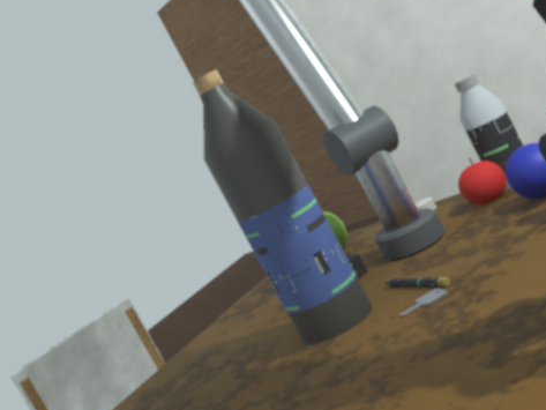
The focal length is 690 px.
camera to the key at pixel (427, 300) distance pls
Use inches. 27
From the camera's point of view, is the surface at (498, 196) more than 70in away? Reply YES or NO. NO
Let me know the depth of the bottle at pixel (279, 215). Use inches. 28
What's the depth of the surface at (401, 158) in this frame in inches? 59
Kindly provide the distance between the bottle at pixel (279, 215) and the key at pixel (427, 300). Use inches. 7
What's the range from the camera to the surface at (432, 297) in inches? 28
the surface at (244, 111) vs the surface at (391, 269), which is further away surface at (391, 269)
